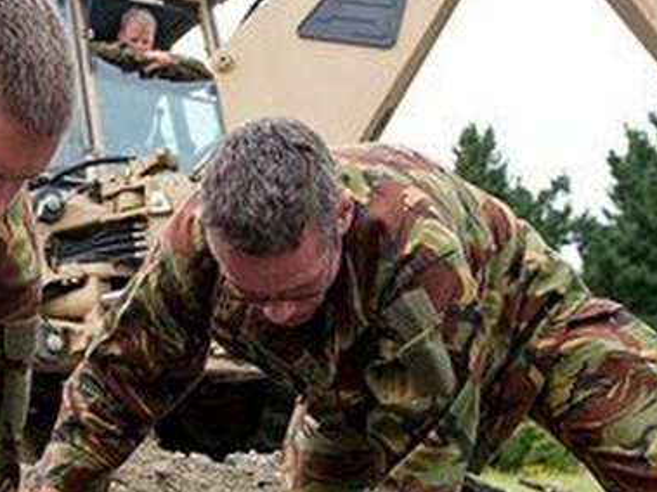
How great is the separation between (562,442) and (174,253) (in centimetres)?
107

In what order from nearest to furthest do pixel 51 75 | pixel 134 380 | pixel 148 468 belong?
pixel 51 75 < pixel 134 380 < pixel 148 468

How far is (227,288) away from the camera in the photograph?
3293mm

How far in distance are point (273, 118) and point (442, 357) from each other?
593 mm

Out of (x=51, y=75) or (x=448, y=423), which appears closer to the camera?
(x=51, y=75)

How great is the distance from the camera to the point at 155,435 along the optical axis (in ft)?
27.9

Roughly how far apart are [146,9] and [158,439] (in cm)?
241

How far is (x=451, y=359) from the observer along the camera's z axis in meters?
3.08

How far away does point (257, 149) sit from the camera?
297 cm

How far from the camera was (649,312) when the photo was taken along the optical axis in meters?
26.5

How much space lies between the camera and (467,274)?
3.09 m

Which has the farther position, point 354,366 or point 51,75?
point 354,366

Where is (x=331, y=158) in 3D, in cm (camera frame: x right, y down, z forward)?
(1, -17, 308)

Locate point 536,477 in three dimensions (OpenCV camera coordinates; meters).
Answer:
(2.40, 2.67, 17.94)

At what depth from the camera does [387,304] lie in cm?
307

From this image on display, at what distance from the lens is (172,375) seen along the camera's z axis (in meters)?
3.62

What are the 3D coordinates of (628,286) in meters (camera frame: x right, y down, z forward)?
(5.11, 0.71, 26.84)

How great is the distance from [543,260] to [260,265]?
1024mm

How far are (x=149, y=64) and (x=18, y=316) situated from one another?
209 inches

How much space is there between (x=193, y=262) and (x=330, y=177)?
0.52 meters

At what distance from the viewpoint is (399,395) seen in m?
3.08

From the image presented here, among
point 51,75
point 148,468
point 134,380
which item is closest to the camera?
point 51,75

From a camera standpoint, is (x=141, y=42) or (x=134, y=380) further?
(x=141, y=42)
